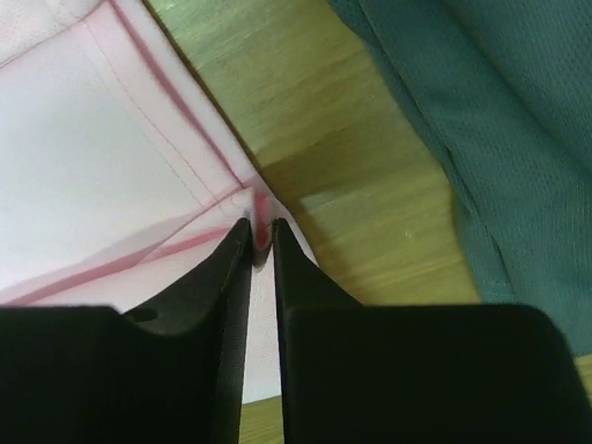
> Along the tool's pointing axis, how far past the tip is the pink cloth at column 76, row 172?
I'd say 0.025 m.
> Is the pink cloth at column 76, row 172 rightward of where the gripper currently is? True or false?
False
